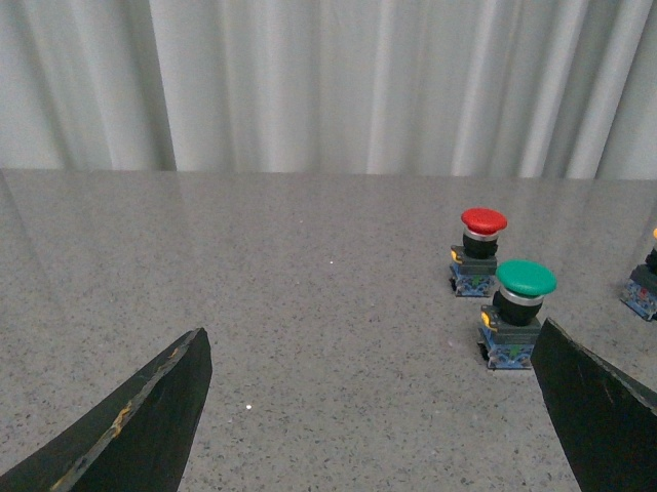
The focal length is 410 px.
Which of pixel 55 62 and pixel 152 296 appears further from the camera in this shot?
pixel 55 62

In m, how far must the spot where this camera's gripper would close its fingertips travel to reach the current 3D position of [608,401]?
0.050

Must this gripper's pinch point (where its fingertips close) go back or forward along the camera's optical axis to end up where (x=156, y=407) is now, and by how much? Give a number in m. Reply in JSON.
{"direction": "back", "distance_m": 0.029}

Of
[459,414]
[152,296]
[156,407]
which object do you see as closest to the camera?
[156,407]

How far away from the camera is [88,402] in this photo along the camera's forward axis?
26.9 cm

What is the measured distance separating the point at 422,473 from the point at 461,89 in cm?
55.8

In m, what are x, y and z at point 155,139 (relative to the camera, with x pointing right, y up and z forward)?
(-0.287, 0.187, 0.677)

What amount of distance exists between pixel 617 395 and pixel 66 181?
29.30 inches

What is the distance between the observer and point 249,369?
29.6 cm

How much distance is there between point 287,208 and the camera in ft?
1.812

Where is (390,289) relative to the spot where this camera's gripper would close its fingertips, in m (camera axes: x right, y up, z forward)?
(0.048, -0.017, 0.285)

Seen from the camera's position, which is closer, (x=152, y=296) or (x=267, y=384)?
(x=267, y=384)

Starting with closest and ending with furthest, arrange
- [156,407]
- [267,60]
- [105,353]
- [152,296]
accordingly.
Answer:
[156,407] < [105,353] < [152,296] < [267,60]

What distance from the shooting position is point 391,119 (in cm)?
63.2

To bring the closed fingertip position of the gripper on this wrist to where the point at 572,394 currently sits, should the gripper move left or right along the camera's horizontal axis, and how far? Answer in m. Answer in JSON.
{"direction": "right", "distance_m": 0.041}

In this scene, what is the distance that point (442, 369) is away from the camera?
0.976ft

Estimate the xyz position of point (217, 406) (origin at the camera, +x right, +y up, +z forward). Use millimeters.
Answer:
(-73, -101, 268)

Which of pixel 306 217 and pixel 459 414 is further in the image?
pixel 306 217

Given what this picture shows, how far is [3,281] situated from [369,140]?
0.500m

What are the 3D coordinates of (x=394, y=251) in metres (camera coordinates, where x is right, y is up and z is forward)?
(0.073, 0.001, 0.450)

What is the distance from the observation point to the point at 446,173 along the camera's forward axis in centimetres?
68.3

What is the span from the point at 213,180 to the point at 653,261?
0.565 meters

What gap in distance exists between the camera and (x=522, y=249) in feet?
1.507

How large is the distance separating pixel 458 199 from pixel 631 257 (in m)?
0.221

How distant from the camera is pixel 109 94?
1.999ft

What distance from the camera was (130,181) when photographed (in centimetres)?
64.1

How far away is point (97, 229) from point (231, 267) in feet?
0.657
